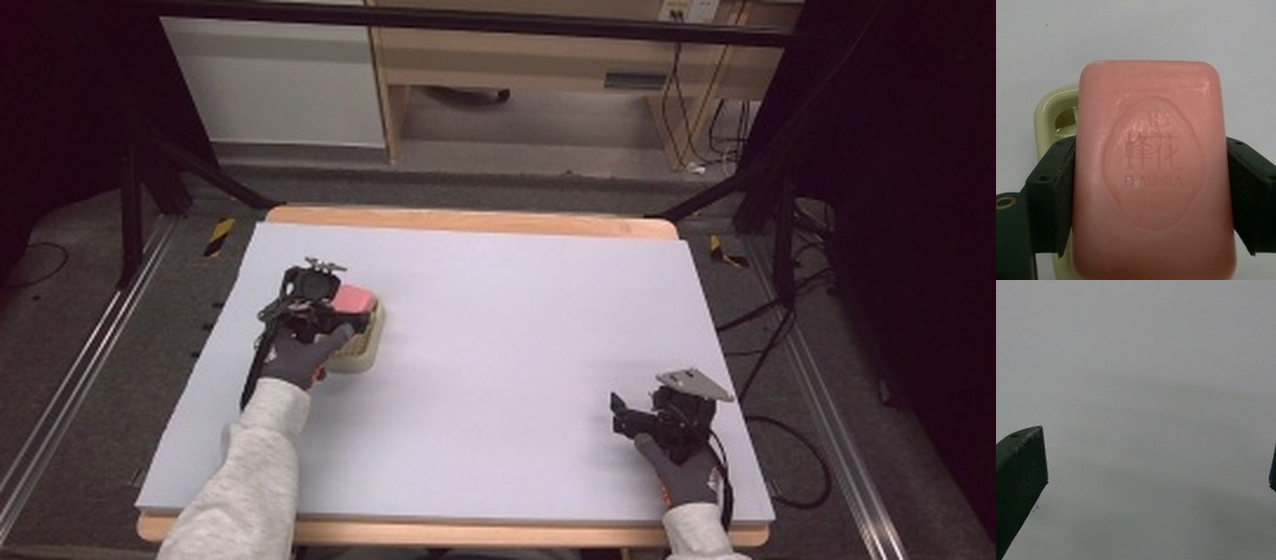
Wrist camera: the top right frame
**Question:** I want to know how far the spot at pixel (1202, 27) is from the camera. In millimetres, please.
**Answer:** 222

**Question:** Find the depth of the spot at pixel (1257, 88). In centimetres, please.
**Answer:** 20.4

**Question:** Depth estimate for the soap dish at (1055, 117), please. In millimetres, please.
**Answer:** 160

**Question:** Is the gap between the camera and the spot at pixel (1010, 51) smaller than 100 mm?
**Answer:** no

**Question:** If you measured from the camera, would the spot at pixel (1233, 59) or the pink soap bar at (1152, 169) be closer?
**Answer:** pink soap bar at (1152, 169)

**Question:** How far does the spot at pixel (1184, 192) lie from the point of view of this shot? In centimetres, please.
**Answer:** 7.1

